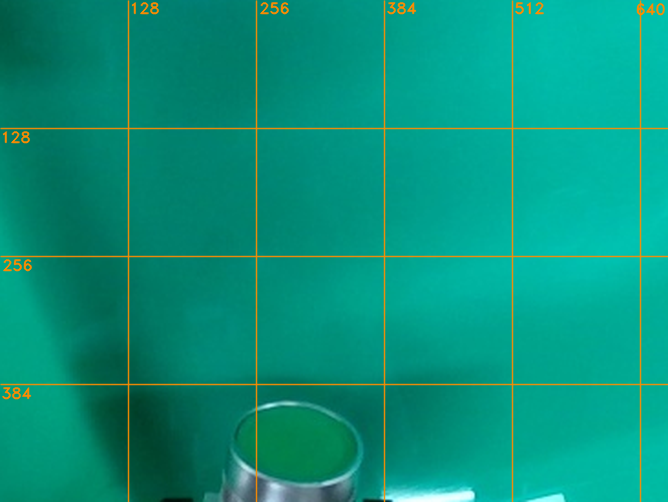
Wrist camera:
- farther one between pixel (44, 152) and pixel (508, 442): Pixel (508, 442).
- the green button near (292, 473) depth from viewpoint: 12.7cm.
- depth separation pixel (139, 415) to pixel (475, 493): 3.6cm.
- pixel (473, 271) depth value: 15.8cm.
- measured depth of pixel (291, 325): 15.3cm.
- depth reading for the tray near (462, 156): 14.4cm.
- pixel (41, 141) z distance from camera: 12.9cm.
